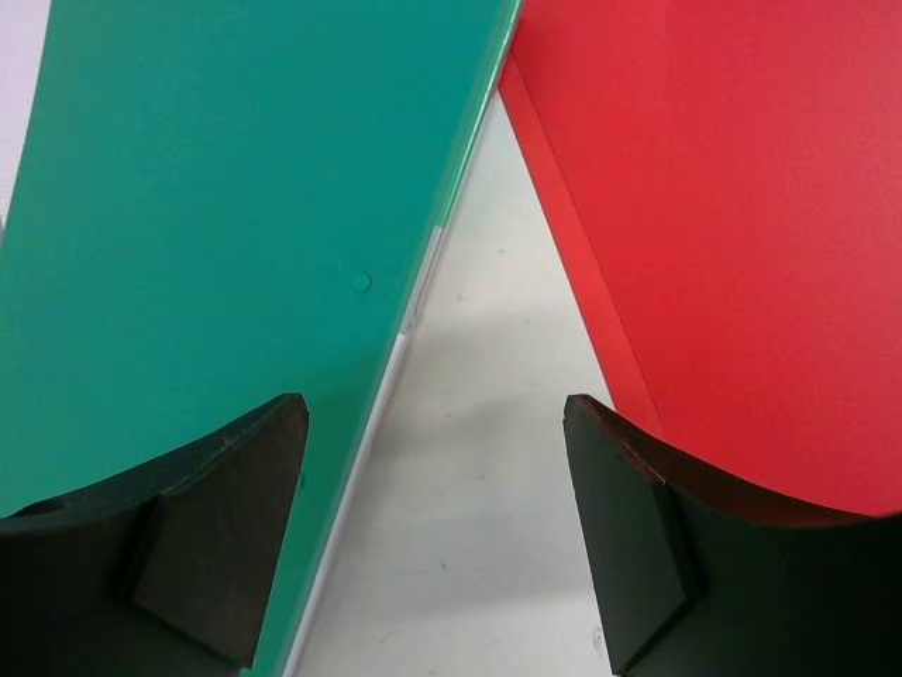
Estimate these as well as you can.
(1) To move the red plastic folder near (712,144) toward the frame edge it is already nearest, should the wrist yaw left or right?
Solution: Left
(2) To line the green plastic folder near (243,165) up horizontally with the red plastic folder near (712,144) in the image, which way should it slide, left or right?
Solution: Right
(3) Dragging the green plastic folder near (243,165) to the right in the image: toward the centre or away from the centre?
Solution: Toward the centre
